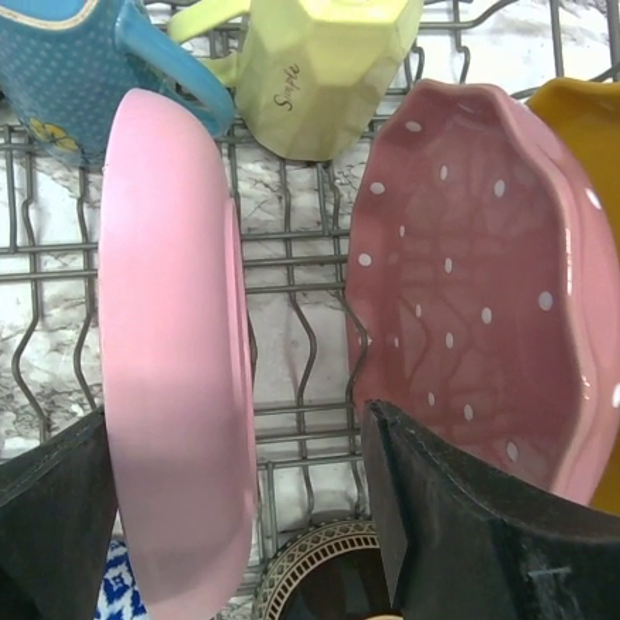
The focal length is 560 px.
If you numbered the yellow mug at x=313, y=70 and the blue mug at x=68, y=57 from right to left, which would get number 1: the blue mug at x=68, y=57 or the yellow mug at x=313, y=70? the yellow mug
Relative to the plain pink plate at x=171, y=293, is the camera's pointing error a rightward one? yes
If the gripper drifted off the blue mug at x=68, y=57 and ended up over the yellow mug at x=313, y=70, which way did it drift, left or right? right
